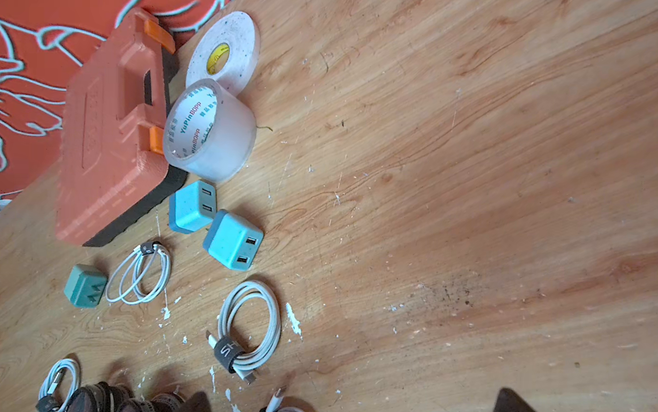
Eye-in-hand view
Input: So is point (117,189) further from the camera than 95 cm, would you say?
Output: no
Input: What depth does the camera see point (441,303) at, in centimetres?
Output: Point (441,303) sits 21.3 cm from the camera.
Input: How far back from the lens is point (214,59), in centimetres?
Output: The camera is separated from point (214,59) by 44.3 cm.
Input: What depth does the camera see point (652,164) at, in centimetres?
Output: Looking through the camera, point (652,164) is about 17.1 cm away.
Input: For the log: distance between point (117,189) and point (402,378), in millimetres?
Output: Measured point to point, point (117,189) and point (402,378) are 362 mm apart.
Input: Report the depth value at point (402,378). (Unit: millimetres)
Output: Point (402,378) appears at a camera distance of 212 mm.
